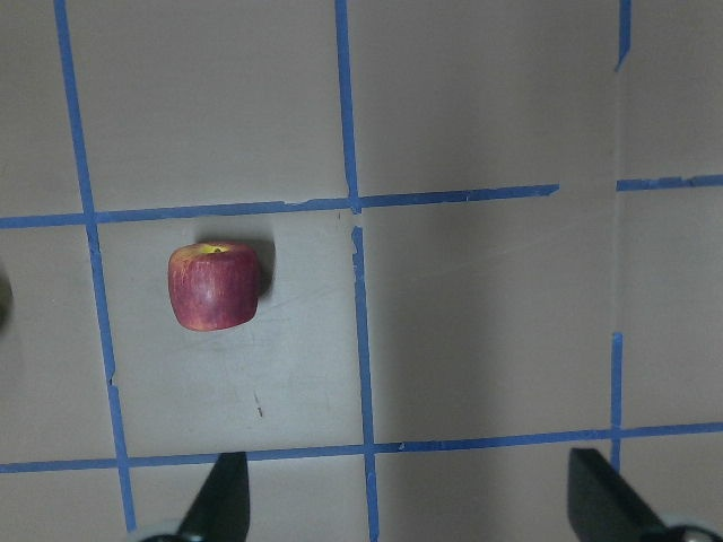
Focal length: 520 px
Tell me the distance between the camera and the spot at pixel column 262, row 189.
approx. 0.470 m

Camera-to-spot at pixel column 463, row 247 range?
approx. 0.479 m

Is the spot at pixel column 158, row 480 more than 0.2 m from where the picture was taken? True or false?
true

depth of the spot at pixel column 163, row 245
approx. 0.478 m

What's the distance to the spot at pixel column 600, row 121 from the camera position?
approx. 0.461 m

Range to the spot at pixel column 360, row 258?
approx. 0.480 m

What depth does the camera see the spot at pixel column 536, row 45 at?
approx. 0.451 m

